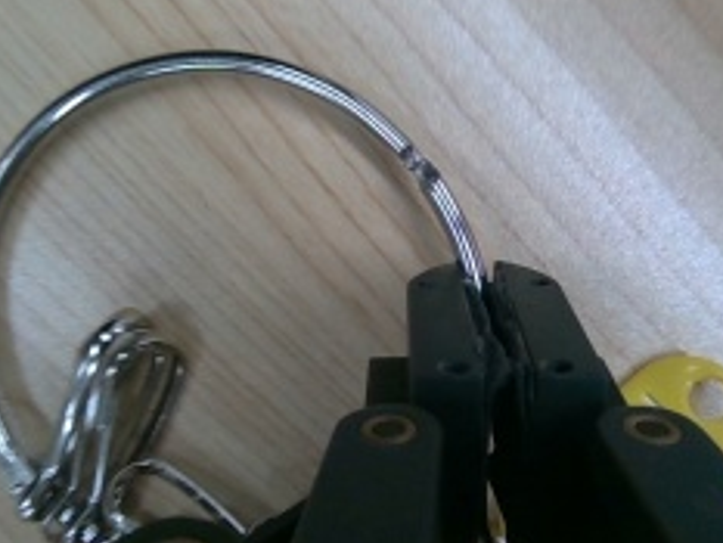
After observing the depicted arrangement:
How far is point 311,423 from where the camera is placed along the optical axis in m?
0.117

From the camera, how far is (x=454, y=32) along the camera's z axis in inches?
4.45

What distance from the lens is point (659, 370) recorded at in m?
0.112

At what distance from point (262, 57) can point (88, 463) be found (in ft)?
0.239

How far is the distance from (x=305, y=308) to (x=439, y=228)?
2.7cm

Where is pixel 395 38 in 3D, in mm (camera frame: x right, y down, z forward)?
(6, -39, 114)

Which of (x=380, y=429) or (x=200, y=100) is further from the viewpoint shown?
(x=200, y=100)

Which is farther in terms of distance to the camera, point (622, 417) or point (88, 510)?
point (88, 510)

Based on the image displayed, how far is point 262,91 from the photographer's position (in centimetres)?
11.6

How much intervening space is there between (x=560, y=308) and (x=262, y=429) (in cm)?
5.8

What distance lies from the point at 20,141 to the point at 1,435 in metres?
0.050

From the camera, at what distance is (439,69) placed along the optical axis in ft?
0.373

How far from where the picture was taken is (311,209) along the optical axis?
11.6 centimetres

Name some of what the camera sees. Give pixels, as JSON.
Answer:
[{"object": "large key ring", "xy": [231, 66]}]

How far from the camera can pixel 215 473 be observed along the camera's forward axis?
0.118 metres

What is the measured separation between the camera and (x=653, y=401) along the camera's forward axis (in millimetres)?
111

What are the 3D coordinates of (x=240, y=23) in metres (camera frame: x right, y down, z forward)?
(-0.020, -0.042, 0.115)
